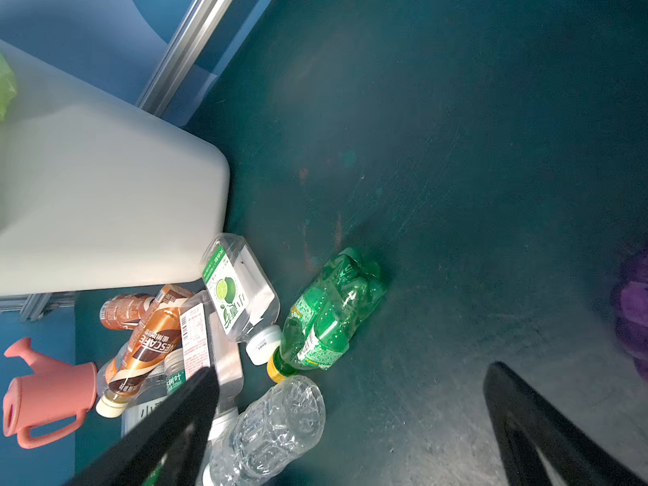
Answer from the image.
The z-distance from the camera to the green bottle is 0.228 metres.
